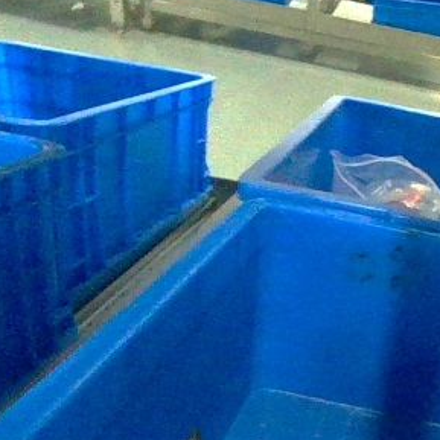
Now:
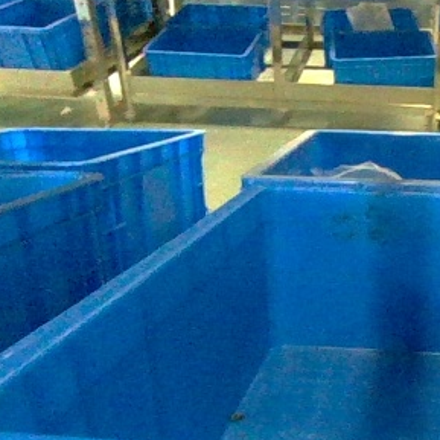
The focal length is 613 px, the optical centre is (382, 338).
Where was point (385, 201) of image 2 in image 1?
[417, 244]
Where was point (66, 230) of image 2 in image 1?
[6, 222]
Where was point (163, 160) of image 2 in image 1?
[157, 114]
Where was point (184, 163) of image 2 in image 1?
[185, 118]
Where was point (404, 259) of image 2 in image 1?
[428, 315]
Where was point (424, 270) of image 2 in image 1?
out of view
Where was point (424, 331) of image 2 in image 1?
out of view
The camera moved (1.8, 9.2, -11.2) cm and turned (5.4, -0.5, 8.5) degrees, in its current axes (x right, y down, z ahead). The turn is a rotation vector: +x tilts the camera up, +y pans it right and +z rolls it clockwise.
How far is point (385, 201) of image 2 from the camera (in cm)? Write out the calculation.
Match in image 1: (417, 244)
Lens distortion: small
With the camera's turn undone = (417, 244) rotated by (-5.4, 0.5, -8.5) degrees = (412, 298)
Parallax in y = 298 − 201 = 97 px
Pixels from centre = 298 − 338 = -40 px
Depth = (focal length × move down − pixels from centre × move ahead) / parallax = (613 × 9.2 − (-40) × (-11.2)) / 97 = (5639.6 − 448) / 97 = 5191.6 / 97 = 53.5 cm
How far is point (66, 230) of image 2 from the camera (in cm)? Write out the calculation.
Match in image 1: (6, 222)
Lens distortion: small
With the camera's turn undone = (6, 222) rotated by (-5.4, 0.5, -8.5) degrees = (8, 337)
Parallax in y = 337 − 230 = 107 px
Pixels from centre = 337 − 338 = -1 px
Depth = (focal length × move down − pixels from centre × move ahead) / parallax = (613 × 9.2 − (-1) × (-11.2)) / 107 = (5639.6 − 11.2) / 107 = 5628.4 / 107 = 52.6 cm
